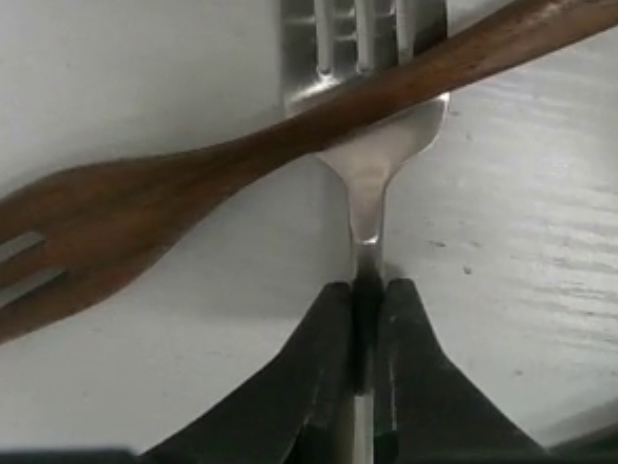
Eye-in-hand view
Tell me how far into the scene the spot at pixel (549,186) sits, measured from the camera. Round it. 0.14 m.
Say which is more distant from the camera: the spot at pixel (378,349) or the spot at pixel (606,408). I think the spot at pixel (606,408).
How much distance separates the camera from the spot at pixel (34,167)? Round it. It's roughly 0.15 m from the lens.
